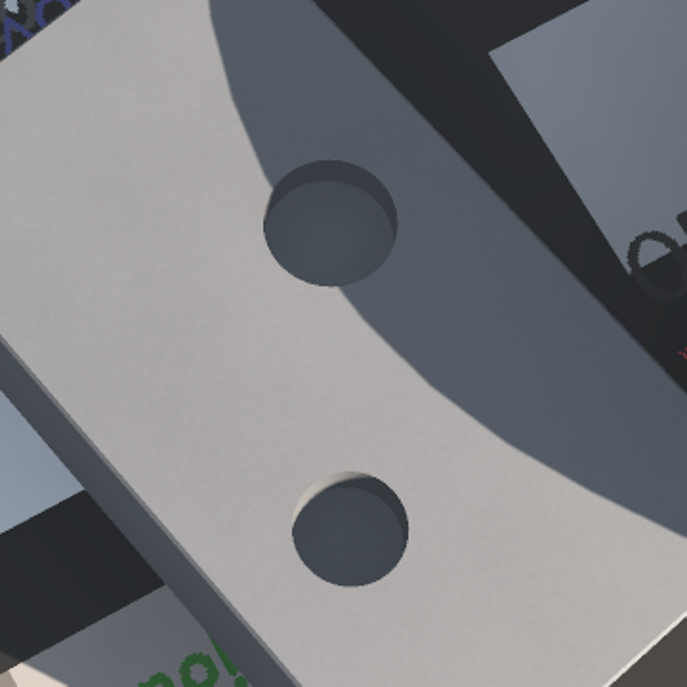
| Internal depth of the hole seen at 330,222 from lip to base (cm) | 0.7 centimetres |
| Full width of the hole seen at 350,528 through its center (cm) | 1.4 centimetres |
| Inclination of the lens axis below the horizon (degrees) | 74 degrees |
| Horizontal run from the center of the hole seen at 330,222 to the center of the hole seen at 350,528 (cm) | 3.9 centimetres |
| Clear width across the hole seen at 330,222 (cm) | 1.7 centimetres |
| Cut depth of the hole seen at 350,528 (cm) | 0.9 centimetres |
